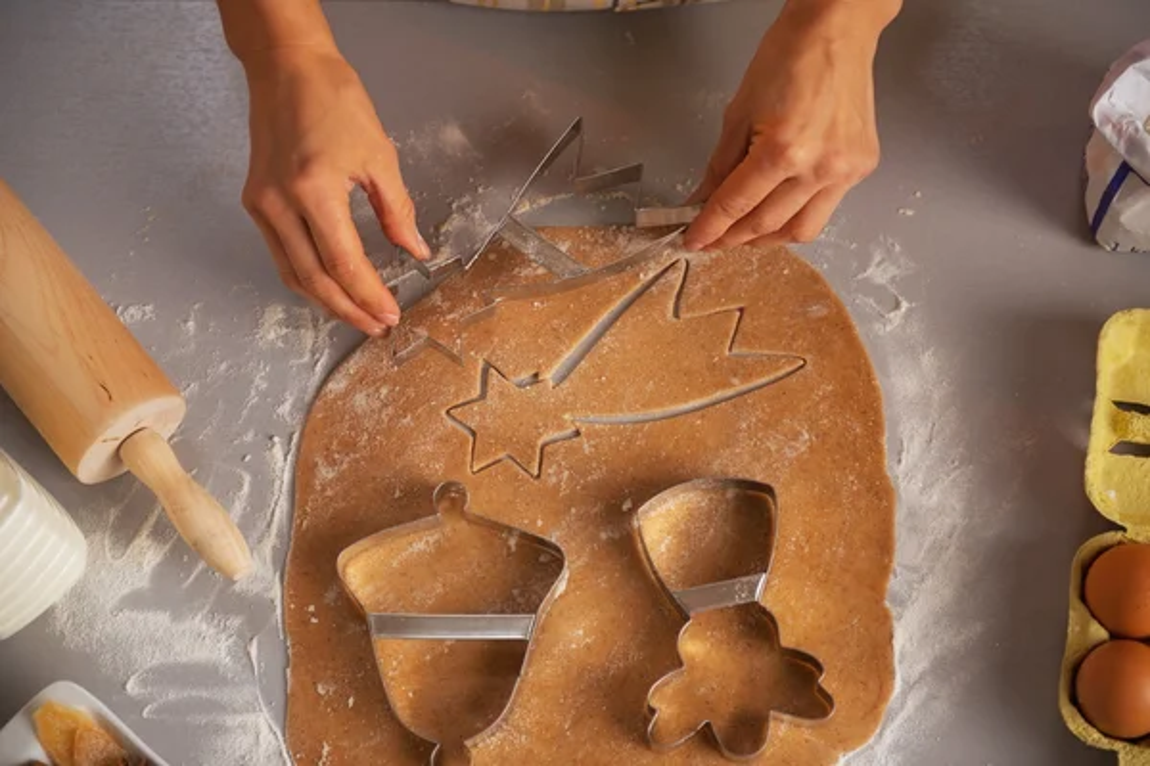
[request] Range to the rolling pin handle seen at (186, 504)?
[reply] Around 93.9 centimetres.
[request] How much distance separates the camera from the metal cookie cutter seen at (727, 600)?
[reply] Around 93.1 centimetres.
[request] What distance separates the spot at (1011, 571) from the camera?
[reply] Around 96.4 centimetres.
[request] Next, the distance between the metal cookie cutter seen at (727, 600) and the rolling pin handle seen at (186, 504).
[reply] Around 29.0 centimetres.
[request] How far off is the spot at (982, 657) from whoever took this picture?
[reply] Around 94.9 centimetres.
